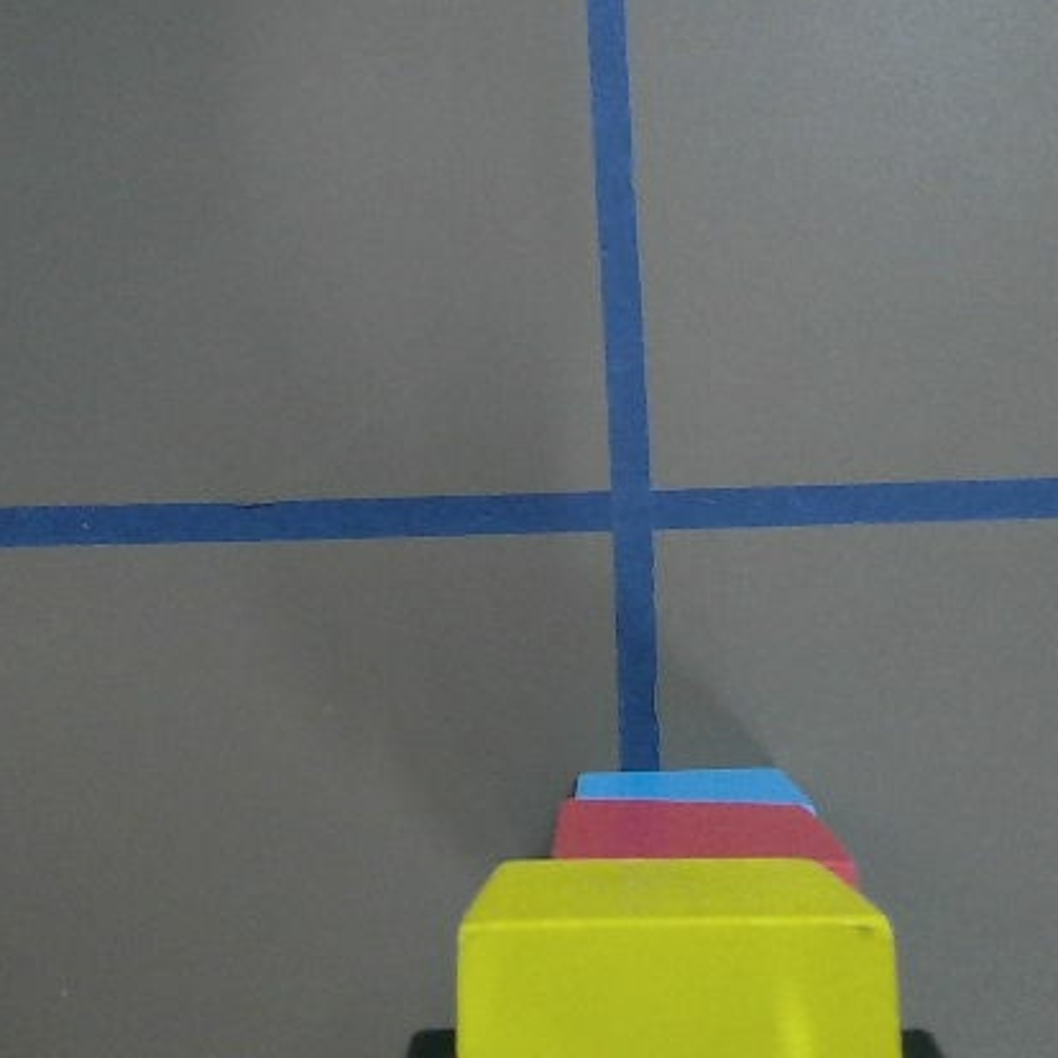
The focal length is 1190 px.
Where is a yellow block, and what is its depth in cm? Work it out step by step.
Pixel: (665, 957)
Edge pixels: (461, 958), (893, 958)
Apparent size = 893 − 461 = 432 px
Real size ≈ 5.5 cm
Distance = focal length × real size / apparent size = 1190 × 5.5 / 432 = 15.2 cm
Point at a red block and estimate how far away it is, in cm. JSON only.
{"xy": [652, 839], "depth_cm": 21.6}
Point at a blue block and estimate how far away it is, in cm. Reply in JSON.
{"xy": [686, 783], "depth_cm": 28.0}
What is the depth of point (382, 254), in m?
0.30
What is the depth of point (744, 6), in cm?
30.8
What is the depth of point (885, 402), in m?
0.30
